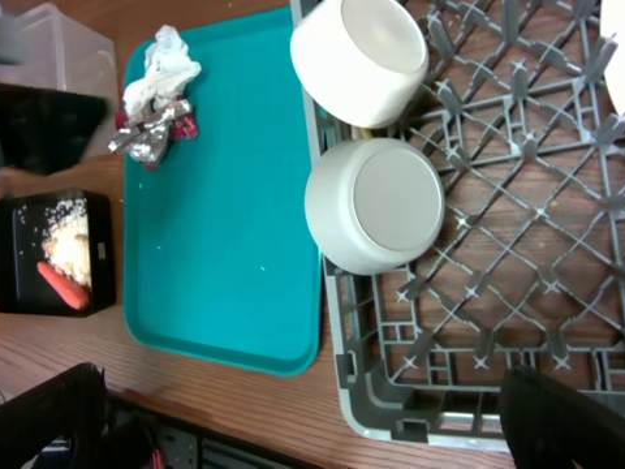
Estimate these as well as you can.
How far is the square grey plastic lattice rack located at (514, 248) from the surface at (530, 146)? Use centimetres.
Estimated: 10.0 cm.
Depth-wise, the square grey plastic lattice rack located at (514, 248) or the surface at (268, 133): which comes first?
The square grey plastic lattice rack located at (514, 248) sits closer.
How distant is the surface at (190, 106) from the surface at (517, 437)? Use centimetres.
I get 52.5 cm.
